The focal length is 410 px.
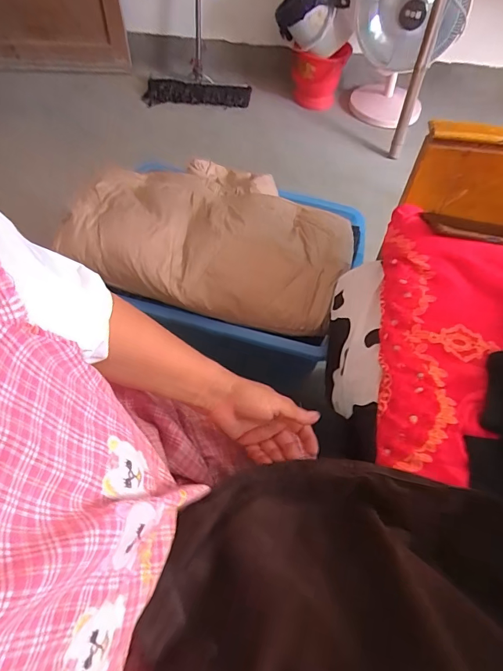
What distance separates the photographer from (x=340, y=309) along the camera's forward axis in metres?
0.726

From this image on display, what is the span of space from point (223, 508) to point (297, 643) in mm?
124

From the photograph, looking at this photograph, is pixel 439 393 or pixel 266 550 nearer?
pixel 266 550

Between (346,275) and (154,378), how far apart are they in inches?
17.46

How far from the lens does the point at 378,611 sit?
1.169 feet

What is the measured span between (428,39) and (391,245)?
1386mm

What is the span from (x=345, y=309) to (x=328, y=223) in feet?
0.808

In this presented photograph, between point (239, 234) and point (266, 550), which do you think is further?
point (239, 234)

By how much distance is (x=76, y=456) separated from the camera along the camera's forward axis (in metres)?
0.271

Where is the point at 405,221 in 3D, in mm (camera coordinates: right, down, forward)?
(241, -178, 647)

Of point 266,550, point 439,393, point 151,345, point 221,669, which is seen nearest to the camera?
point 221,669

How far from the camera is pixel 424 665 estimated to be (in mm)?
330

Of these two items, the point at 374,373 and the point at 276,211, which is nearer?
the point at 374,373

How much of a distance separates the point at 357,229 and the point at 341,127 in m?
1.172

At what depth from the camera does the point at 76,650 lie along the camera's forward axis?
0.798ft

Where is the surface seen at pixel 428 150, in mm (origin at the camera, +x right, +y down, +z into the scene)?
(248, -259, 581)

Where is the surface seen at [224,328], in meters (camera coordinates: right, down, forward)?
(-0.051, -0.014, 0.785)

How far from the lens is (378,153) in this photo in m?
1.760

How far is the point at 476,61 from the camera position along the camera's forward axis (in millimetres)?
1886

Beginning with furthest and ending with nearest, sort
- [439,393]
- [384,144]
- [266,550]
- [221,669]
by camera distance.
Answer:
[384,144]
[439,393]
[266,550]
[221,669]

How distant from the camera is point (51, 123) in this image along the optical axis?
1921 mm

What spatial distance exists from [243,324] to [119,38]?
5.446ft

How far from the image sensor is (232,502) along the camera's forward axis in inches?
15.86
